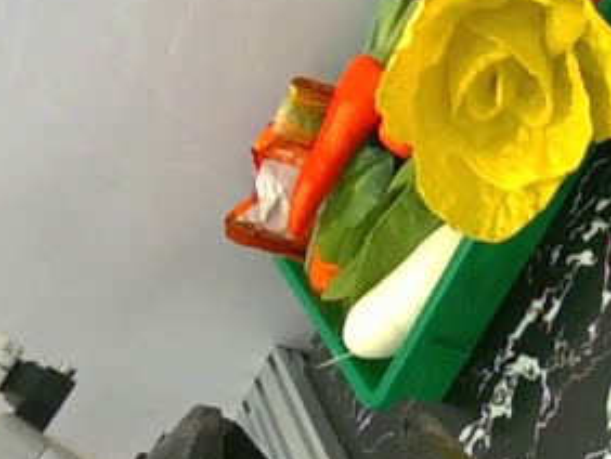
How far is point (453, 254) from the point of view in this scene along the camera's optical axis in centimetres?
53.8

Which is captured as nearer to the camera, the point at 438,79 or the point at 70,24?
the point at 438,79

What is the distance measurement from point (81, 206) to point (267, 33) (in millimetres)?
211

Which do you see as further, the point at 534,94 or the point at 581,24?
the point at 534,94

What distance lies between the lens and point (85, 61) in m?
0.67

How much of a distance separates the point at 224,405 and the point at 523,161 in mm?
499

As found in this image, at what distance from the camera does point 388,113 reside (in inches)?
17.59

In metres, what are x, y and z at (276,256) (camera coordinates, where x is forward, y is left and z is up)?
(0.749, 0.025, -0.025)

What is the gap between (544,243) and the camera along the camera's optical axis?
1.840 ft

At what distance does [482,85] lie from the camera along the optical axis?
0.46m

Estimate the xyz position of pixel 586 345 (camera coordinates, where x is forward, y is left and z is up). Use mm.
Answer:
(504, -170, -70)

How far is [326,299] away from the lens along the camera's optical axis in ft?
2.09

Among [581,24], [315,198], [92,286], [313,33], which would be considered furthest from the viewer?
[92,286]

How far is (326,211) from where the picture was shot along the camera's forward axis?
66.6 cm

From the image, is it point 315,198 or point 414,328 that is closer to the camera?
point 414,328

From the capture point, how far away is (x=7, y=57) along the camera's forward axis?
65.2 centimetres

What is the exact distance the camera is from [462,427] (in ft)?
1.89

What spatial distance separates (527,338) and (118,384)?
0.43 m

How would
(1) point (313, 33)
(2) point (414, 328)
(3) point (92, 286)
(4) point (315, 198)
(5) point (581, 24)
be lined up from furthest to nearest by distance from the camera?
(3) point (92, 286) > (1) point (313, 33) > (4) point (315, 198) > (2) point (414, 328) > (5) point (581, 24)

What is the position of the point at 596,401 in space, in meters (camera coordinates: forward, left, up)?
(0.483, -0.170, -0.100)

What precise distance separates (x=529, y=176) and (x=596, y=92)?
55 mm

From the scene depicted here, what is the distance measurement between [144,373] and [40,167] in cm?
23.4

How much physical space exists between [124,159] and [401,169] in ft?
0.78
